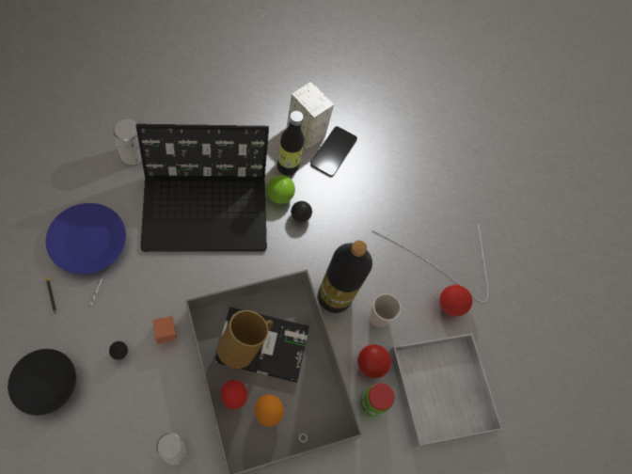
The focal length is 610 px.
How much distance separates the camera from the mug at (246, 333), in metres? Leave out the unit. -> 1.41
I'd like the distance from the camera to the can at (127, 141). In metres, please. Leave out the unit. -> 1.50
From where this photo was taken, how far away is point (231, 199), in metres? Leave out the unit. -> 1.59
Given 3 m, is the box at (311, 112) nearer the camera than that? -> Yes.
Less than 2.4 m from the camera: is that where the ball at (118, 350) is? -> Yes.
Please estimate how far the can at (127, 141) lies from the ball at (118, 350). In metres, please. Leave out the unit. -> 0.52
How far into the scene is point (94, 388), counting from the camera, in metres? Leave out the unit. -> 1.36
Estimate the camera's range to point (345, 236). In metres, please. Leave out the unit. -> 1.60
